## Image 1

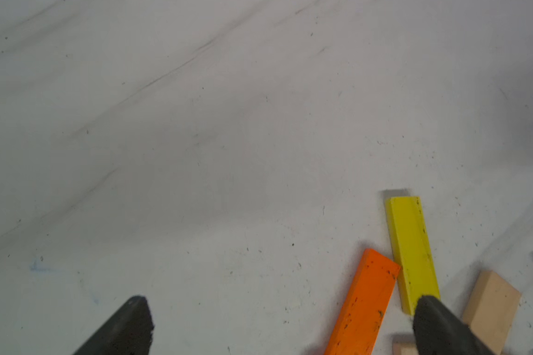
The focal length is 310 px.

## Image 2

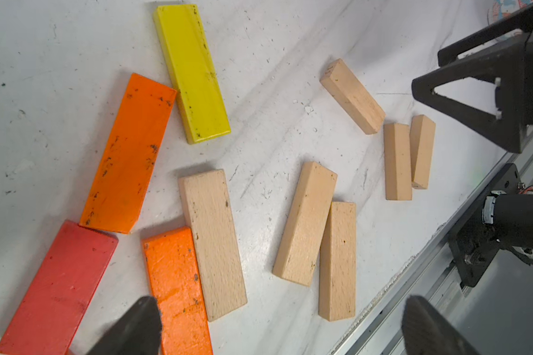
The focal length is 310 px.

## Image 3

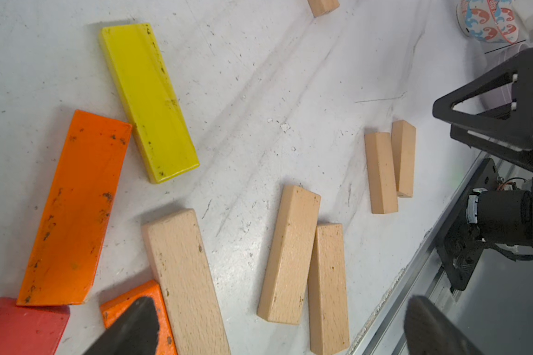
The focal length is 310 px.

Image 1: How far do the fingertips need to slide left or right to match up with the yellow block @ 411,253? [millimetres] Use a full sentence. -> Relative to the jaws, the side-to-side position of the yellow block @ 411,253 is 116 mm to the right.
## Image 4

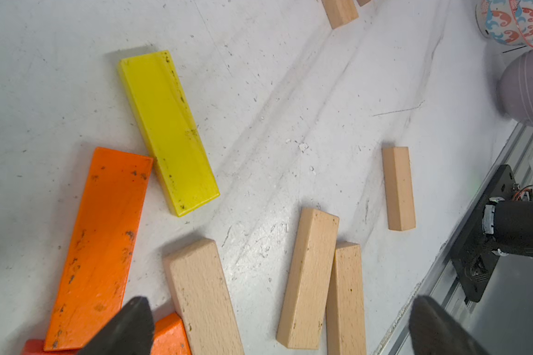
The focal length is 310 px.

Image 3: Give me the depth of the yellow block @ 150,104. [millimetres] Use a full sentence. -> The yellow block @ 150,104 has a depth from the camera of 185 mm.
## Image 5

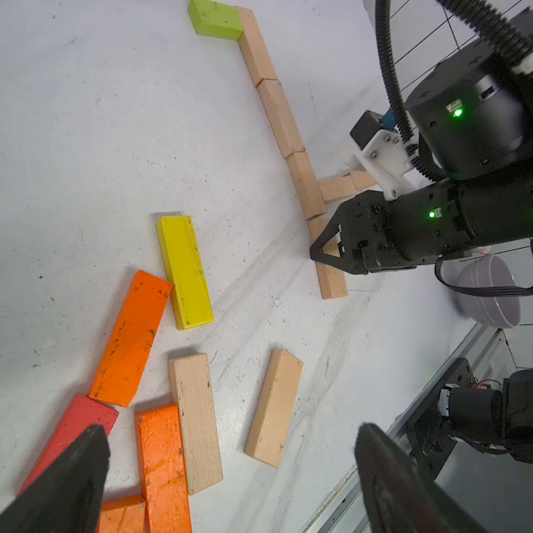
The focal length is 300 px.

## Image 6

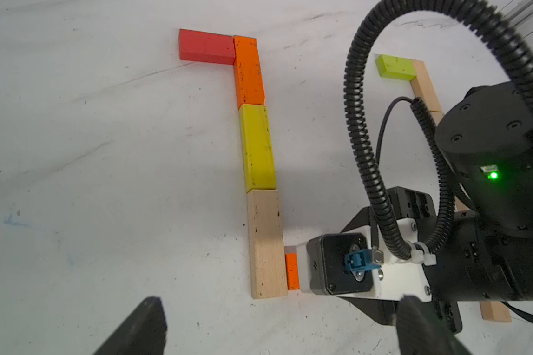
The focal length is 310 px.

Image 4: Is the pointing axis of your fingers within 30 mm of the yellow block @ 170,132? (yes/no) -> no
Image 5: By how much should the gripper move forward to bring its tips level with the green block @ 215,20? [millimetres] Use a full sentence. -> The forward offset of the green block @ 215,20 from the gripper's fingertips along the tool axis is 347 mm.
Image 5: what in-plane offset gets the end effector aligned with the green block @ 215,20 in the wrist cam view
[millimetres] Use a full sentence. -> You point straight at the green block @ 215,20 after moving 11 mm to the left and 167 mm up.
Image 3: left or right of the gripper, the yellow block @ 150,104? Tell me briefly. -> The yellow block @ 150,104 is positioned to the gripper's left.
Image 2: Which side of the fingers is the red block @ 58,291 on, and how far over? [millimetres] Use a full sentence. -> Measured sideways from the fingers, the position of the red block @ 58,291 is 112 mm to the left.
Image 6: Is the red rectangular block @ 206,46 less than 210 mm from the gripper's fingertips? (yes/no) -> no
